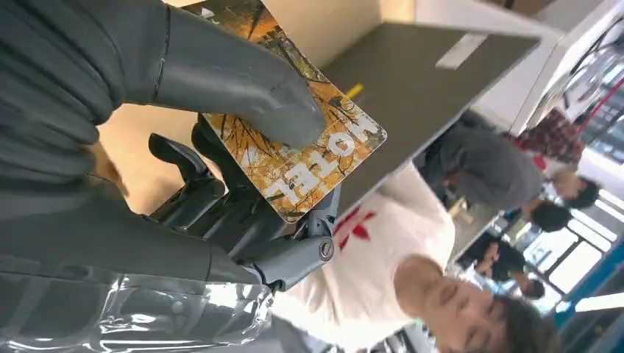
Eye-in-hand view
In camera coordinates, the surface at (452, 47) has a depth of 39.1cm.
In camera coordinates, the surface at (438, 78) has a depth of 36.3cm.
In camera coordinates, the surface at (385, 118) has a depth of 35.6cm.
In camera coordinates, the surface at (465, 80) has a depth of 34.3cm.
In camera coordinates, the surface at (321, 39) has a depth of 45.7cm.
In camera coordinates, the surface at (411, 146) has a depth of 31.3cm.
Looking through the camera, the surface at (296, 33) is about 42.4cm away.
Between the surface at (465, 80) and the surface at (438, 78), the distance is 3.0cm.
